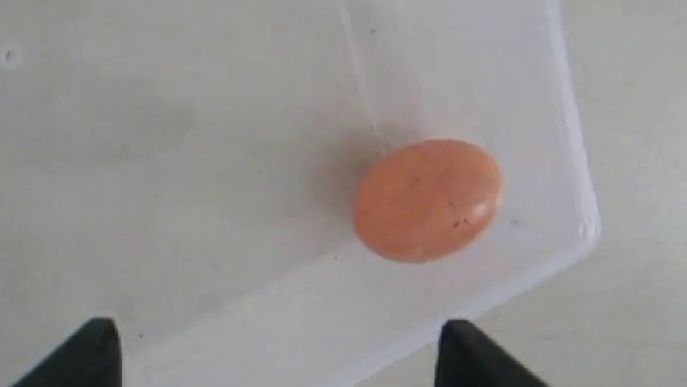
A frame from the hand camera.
What width must the gripper clear to close on the brown egg? Answer in a sentence. Measured across, the brown egg comes to 55 mm.
If I'm looking through this camera, how far away is the brown egg? Answer in a sentence. The distance from the camera to the brown egg comes out to 233 mm.
